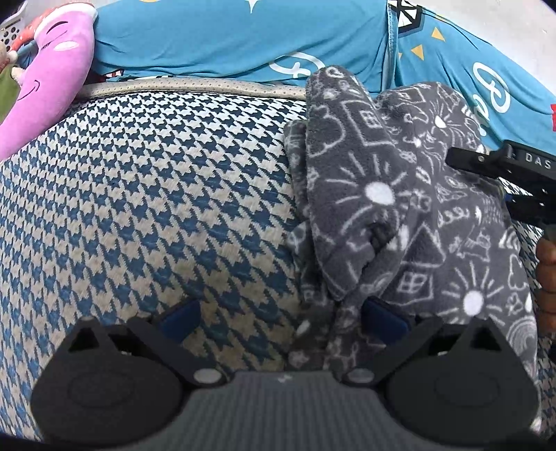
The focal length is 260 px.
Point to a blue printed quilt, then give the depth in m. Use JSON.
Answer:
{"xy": [243, 38], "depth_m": 0.270}

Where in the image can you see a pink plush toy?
[52,76]

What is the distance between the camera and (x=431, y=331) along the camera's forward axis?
0.251 feet

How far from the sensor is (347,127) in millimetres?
133

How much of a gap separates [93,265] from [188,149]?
137 mm

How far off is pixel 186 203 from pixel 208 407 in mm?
167

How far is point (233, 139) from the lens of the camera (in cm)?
23.4

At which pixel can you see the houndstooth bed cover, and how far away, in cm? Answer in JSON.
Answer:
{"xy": [156, 208], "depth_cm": 18.5}

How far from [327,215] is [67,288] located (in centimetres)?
18.8

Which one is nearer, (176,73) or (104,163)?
(104,163)

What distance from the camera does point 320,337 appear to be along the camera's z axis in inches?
5.05

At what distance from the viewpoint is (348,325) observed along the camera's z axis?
12.4cm

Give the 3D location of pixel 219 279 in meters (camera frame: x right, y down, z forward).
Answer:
(-0.040, 0.026, 0.159)

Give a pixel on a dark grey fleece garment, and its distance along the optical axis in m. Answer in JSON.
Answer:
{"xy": [400, 208], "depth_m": 0.124}

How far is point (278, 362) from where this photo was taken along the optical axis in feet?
0.44

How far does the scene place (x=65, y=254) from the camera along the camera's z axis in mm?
154

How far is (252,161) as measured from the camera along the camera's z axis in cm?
21.7

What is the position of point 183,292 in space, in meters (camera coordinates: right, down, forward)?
(-0.063, 0.034, 0.151)

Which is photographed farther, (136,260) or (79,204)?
(79,204)

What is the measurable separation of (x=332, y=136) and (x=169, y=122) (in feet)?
0.67

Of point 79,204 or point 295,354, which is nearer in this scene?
point 295,354
